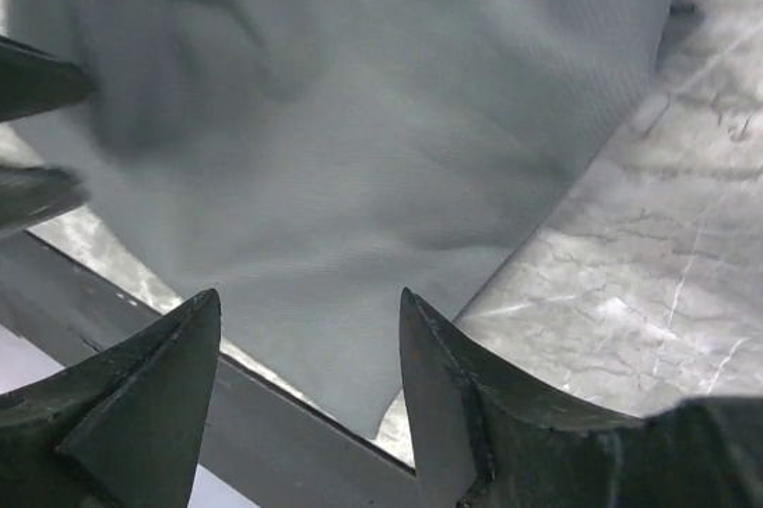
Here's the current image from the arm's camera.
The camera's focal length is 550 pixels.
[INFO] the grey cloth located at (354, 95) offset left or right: right: 0.014 m
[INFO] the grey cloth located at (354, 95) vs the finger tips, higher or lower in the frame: higher
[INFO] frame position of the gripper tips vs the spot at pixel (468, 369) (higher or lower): higher
